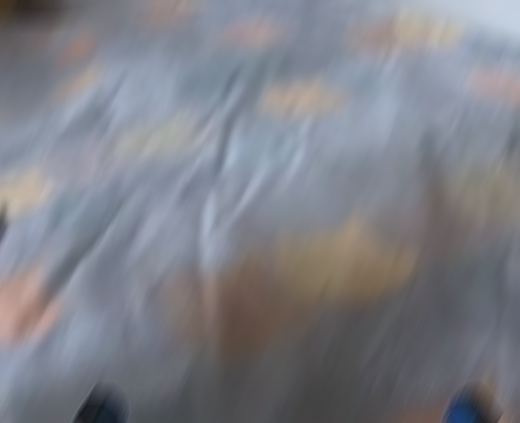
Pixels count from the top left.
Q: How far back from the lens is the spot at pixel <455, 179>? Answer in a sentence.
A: The camera is separated from the spot at pixel <455, 179> by 8.6 inches.
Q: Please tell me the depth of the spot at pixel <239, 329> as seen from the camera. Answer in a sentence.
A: The z-distance from the camera to the spot at pixel <239, 329> is 6.5 inches.
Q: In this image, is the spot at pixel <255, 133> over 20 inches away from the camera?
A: no
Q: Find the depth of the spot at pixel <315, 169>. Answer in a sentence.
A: Relative to the camera, the spot at pixel <315, 169> sits at a depth of 9.3 inches.
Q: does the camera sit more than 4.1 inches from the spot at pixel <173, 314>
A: yes
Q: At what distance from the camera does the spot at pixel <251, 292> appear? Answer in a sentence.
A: From where the picture was taken, the spot at pixel <251, 292> is about 7.0 inches away.
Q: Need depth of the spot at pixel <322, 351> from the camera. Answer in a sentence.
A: Seen from the camera, the spot at pixel <322, 351> lies at a depth of 6.1 inches.
